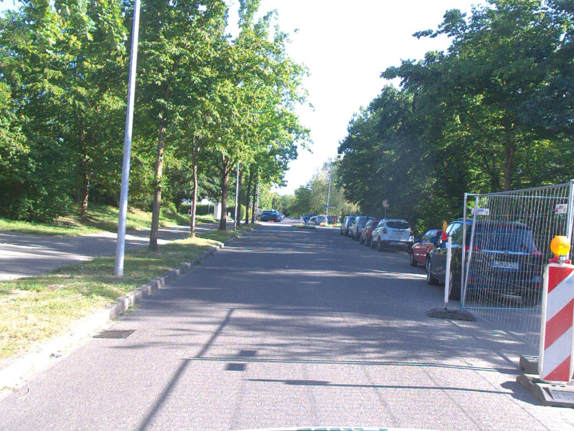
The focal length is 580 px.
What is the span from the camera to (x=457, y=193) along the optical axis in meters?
33.1

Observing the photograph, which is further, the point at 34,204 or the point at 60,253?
the point at 34,204

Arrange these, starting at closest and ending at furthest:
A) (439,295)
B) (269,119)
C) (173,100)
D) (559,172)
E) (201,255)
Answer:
1. (439,295)
2. (173,100)
3. (201,255)
4. (559,172)
5. (269,119)

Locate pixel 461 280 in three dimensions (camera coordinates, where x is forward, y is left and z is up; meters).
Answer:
(11.49, -3.50, -1.24)

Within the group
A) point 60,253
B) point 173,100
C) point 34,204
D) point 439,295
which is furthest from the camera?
point 34,204

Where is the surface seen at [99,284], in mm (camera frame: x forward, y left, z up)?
(10404, 3311, -1163)

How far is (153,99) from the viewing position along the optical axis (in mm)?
17964

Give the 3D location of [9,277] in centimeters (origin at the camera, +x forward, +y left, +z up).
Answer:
(1149, 538, -114)

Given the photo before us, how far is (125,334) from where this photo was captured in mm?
7634

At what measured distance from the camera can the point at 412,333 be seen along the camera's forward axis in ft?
25.6

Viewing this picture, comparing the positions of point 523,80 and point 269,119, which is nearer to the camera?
point 523,80

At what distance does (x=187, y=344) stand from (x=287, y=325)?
5.98 feet

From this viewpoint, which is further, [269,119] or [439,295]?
[269,119]

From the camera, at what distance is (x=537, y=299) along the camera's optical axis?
1166 centimetres

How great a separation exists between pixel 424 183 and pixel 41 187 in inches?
777

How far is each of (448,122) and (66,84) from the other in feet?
67.4

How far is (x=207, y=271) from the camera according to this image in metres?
15.7

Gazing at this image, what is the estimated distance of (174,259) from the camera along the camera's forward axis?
661 inches

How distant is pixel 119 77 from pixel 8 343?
14.1 meters

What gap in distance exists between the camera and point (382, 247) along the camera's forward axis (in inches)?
1155

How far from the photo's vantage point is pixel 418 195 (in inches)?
1277

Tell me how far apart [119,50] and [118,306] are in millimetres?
3597

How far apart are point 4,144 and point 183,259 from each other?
14.0m
